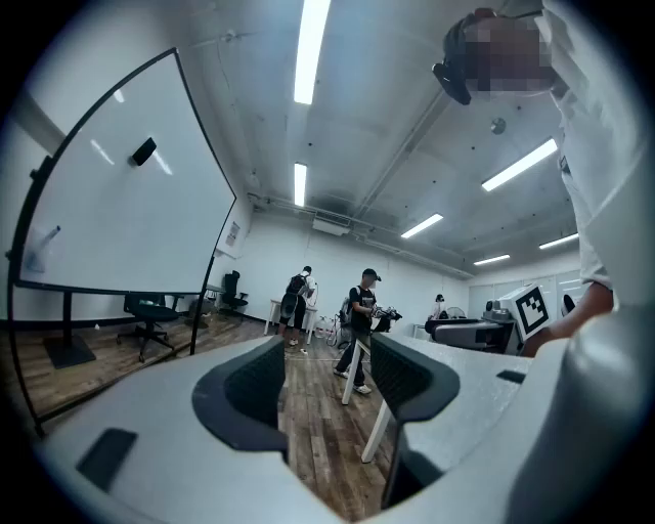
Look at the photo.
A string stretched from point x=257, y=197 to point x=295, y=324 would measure 3.41 m.
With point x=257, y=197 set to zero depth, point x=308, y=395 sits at -2.44 m.
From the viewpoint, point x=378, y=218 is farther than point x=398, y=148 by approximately 2.49 m.
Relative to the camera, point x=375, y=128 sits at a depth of 1.98 m.
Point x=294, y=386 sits 1.50 m from the camera.
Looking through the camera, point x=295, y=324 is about 2.97 m away.
